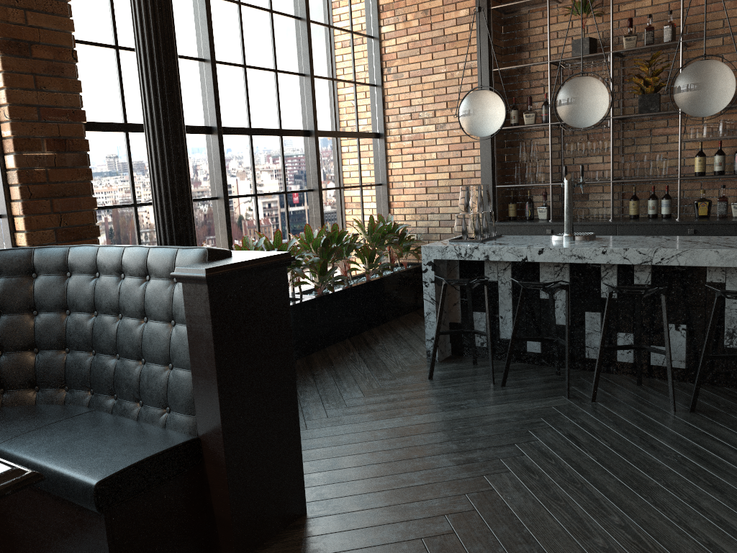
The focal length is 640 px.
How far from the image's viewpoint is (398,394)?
422 centimetres

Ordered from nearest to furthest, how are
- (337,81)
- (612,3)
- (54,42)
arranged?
(54,42)
(612,3)
(337,81)

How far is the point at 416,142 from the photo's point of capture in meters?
6.86

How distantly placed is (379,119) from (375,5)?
1195mm

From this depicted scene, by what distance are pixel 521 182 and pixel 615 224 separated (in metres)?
1.10

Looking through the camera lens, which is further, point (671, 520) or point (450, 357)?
point (450, 357)

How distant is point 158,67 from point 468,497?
2494 mm

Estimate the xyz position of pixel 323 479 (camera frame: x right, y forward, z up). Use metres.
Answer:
(-0.22, 3.10, -0.99)

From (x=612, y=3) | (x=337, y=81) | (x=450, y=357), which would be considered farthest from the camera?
(x=337, y=81)

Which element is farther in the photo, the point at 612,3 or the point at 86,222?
the point at 612,3

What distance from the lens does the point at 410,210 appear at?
703cm

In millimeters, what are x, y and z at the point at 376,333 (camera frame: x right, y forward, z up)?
(70, 5910, -523)

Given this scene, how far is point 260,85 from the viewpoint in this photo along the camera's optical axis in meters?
5.53

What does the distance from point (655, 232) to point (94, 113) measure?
181 inches

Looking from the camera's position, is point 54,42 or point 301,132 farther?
point 301,132

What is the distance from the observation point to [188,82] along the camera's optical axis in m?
4.89

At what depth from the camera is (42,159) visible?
12.3ft

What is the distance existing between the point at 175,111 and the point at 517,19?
447 cm

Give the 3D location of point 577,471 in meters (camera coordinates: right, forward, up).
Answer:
(0.99, 3.03, -0.92)

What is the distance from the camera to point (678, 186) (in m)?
5.55

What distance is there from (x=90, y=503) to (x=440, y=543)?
1304mm

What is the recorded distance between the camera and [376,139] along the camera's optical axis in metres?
7.05

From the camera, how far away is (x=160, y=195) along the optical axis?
3.21 metres
